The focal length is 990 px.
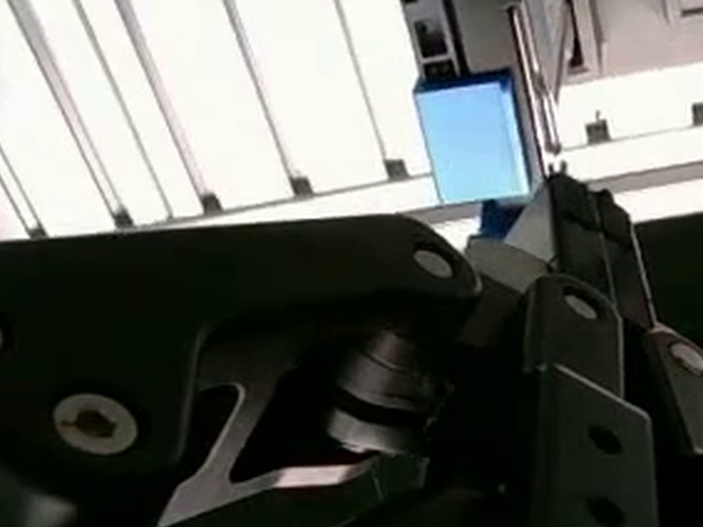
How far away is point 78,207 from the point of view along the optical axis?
430mm

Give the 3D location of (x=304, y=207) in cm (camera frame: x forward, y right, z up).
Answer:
(40.9, -1.8, 2.2)

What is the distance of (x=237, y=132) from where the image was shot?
0.398m

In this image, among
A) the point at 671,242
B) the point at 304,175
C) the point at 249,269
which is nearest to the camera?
the point at 249,269

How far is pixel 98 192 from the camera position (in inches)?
16.73

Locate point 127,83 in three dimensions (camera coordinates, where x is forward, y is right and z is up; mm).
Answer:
(397, -84, 68)

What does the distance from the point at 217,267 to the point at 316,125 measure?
295mm

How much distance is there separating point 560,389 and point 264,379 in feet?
0.098

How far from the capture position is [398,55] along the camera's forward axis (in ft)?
1.209

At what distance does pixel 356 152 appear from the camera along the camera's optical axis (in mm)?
392

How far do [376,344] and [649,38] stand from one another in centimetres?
26.3

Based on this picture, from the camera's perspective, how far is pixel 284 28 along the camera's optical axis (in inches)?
14.66

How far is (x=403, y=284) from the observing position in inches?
4.31

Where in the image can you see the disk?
(458,95)

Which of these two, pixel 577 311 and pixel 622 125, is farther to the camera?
pixel 622 125

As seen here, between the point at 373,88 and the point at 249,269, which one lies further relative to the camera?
the point at 373,88

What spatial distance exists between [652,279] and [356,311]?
1263 millimetres

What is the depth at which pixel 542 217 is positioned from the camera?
153mm
